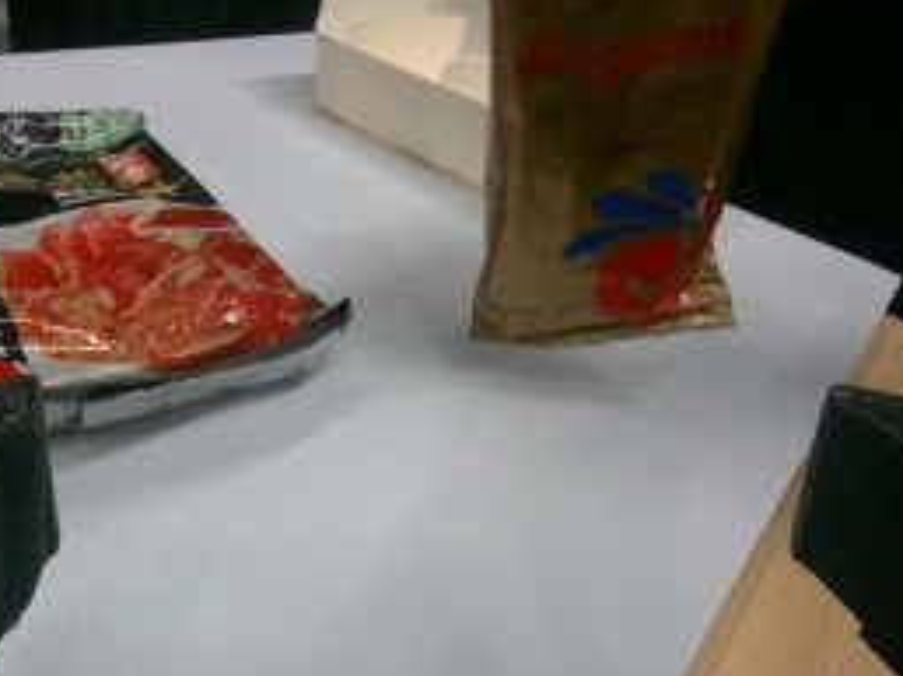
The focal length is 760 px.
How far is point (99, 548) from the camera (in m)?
0.201
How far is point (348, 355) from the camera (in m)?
0.295
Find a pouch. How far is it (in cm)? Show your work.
Location: (617, 155)
Opposite edges: (489, 145), (738, 157)
Apparent size = √((738 − 489)² + (157 − 145)²) = 249 px
Actual size ≈ 8.0 cm
Distance = focal length × actual size / apparent size = 760 × 8.0 / 249 = 24.4 cm
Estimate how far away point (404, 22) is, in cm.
49.8
